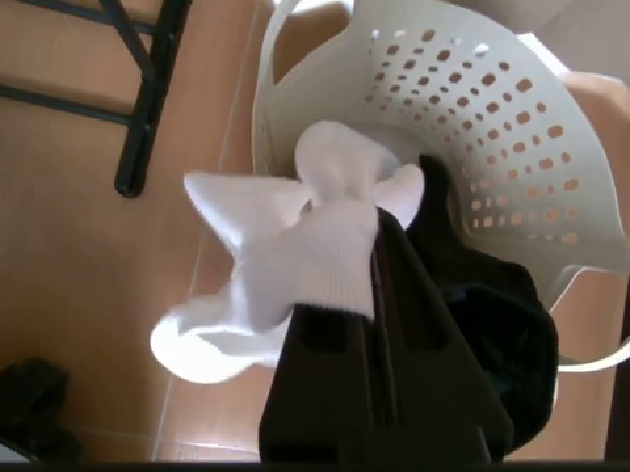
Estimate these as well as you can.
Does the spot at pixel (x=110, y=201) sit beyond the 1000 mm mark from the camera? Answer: No.
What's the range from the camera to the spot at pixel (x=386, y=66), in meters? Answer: Approximately 0.573 m.
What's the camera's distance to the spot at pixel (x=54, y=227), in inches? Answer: Approximately 28.0 in.
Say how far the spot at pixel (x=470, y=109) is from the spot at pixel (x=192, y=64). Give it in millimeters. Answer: Approximately 481 mm.
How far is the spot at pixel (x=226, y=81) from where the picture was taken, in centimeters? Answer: Approximately 76.2 cm.
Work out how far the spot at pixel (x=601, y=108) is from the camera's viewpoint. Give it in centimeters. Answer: Approximately 84.6 cm.
